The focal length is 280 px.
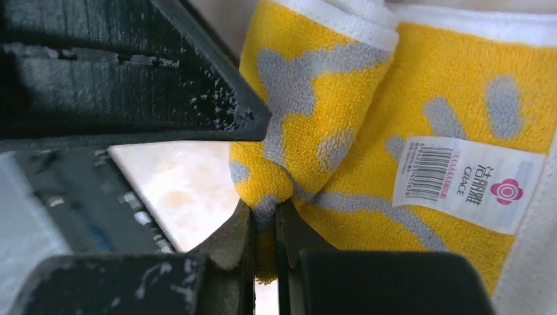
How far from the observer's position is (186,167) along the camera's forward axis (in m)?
0.191

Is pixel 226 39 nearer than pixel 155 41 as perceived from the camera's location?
No

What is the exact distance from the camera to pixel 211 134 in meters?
0.091

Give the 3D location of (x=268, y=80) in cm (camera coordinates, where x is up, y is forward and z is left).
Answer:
(3.1, 11.3, 0.4)

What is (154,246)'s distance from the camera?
0.219 metres

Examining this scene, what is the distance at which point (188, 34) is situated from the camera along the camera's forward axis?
0.076 m

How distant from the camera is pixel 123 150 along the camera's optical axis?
21.4 cm

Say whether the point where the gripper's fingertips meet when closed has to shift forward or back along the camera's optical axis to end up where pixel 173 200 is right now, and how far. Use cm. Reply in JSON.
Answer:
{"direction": "forward", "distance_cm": 5.3}

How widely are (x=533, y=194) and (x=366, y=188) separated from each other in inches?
2.32

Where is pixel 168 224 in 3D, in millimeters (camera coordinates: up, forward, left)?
(-48, 209, 82)

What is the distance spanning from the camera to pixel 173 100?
0.082 m

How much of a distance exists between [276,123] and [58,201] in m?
0.249

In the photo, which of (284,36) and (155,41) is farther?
(284,36)

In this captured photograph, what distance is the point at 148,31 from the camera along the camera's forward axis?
0.073 meters

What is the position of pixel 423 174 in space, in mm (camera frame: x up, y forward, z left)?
(-6, 118, -61)

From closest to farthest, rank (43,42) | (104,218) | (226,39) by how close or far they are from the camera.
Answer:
(43,42), (226,39), (104,218)

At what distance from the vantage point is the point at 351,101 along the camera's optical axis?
0.106m

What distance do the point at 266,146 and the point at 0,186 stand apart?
340 millimetres

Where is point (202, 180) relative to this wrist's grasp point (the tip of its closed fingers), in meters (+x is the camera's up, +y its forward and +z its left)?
(0.006, 0.038, 0.046)

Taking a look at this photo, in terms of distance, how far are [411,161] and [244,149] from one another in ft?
0.233

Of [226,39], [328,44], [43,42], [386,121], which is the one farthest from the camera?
[226,39]

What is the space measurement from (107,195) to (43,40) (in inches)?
7.54

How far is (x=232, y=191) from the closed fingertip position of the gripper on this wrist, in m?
0.038

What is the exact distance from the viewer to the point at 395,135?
0.405 feet

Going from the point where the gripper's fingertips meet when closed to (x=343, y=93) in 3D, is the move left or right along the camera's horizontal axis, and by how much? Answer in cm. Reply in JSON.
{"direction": "right", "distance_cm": 2.8}

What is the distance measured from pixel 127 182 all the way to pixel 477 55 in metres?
0.231

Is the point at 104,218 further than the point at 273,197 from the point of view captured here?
Yes
